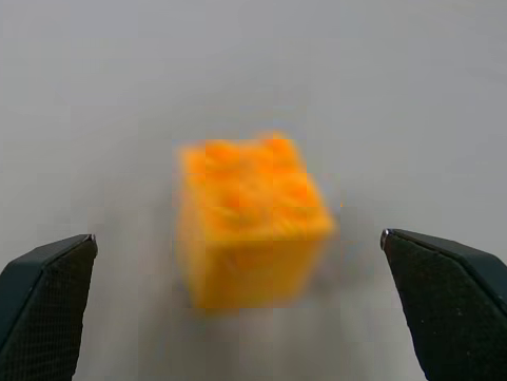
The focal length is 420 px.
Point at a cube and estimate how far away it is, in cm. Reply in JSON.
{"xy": [253, 217], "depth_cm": 10.6}
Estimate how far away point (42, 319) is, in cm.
6.9
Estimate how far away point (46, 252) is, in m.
0.082
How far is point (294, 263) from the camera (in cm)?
11.5
